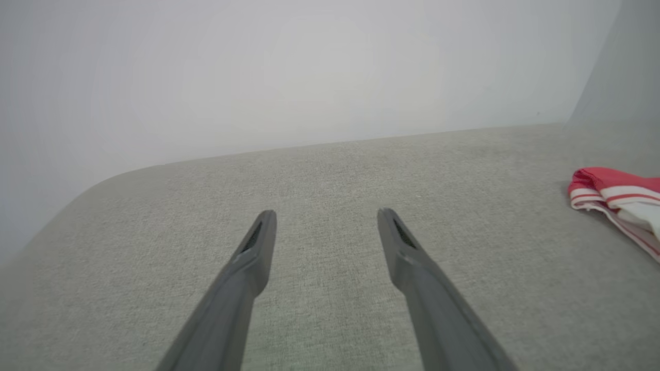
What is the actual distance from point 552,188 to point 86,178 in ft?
2.653

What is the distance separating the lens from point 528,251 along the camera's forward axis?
7.46 inches

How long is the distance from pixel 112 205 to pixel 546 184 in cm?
48.9

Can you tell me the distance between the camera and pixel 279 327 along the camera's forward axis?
161 mm

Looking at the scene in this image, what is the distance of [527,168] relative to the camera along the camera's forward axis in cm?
27.9

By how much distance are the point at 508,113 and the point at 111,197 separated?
2.604ft

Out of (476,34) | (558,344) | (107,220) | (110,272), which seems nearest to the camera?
(558,344)

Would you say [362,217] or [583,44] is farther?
[583,44]

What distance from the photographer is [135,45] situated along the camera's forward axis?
1.397 ft

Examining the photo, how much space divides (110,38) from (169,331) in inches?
19.35

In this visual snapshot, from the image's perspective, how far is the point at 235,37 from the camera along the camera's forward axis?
1.463ft

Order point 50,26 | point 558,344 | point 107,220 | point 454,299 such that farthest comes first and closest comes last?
point 50,26
point 107,220
point 558,344
point 454,299

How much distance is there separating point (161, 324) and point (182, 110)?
441mm

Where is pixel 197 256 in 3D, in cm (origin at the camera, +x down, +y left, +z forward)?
(6.9, 11.1, 21.4)

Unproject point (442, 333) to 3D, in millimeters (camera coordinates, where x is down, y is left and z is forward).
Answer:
(39, -28, 61)

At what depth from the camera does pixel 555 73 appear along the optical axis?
1.879 feet

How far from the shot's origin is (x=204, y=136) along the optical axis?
0.534 metres

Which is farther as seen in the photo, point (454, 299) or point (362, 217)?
point (362, 217)

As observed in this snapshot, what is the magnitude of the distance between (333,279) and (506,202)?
0.580 feet

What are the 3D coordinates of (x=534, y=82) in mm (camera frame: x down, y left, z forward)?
(-217, -480, 576)

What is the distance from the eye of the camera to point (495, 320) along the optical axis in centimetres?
15.3

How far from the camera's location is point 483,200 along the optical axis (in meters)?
0.239

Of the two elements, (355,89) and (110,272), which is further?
(355,89)
